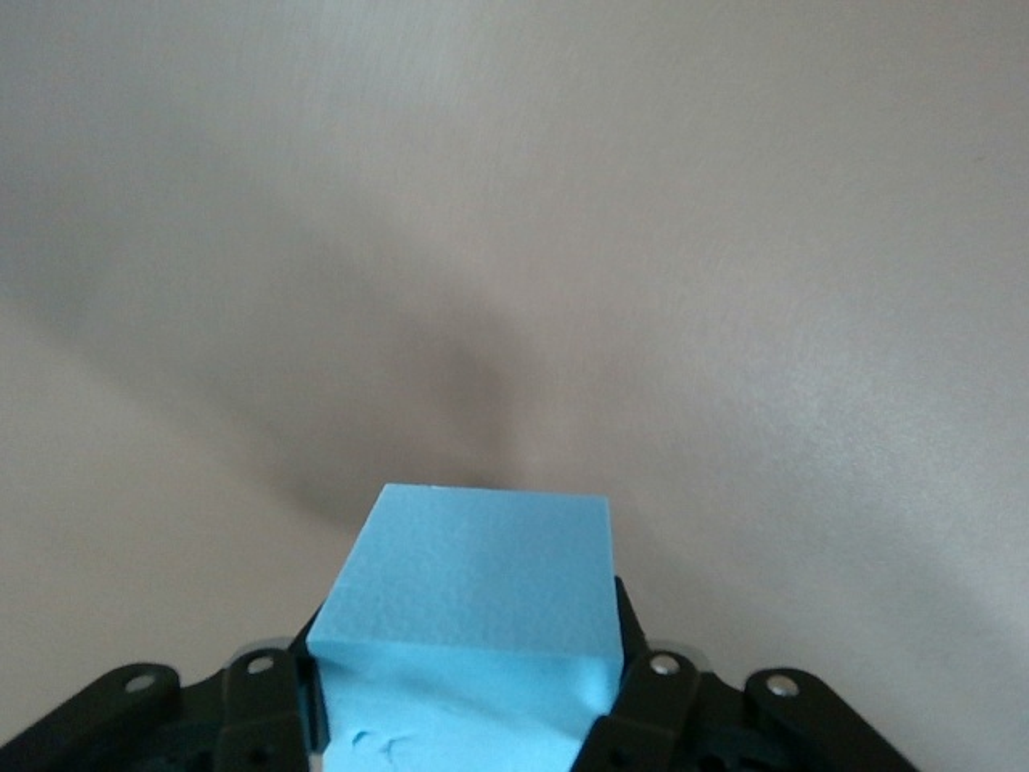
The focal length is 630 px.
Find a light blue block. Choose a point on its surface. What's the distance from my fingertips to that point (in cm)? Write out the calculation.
Where the fingertips would meet: at (480, 628), depth ≈ 16.4 cm
Light blue block: at (467, 639), depth ≈ 11.2 cm
Forward = object depth − fingertip depth = 11.2 − 16.4 = -5.2 cm
Right of the fingertips ≈ 0.1 cm
Down from the fingertips ≈ -1.8 cm
Distance = √(forward² + right² + down²) = √((-5.2)² + 0.1² + (-1.8)²) = 5.5 cm
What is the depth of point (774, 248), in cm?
20.1
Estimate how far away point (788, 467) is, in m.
0.220
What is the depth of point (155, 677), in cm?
10.7
